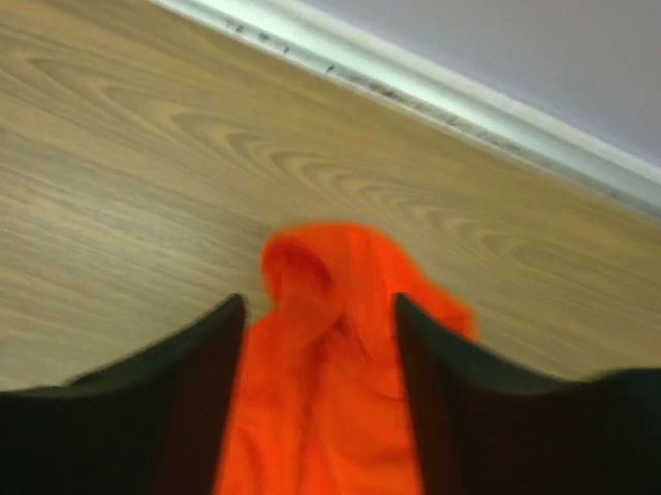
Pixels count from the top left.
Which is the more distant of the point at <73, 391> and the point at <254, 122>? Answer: Looking at the point at <73, 391> and the point at <254, 122>, the one further back is the point at <254, 122>.
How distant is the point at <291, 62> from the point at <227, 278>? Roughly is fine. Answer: In the real scene, the point at <227, 278> and the point at <291, 62> are separated by 0.15 metres, point to point.
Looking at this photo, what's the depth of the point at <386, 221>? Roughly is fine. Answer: In camera coordinates, the point at <386, 221> has a depth of 0.27 metres.
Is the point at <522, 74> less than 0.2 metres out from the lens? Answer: no
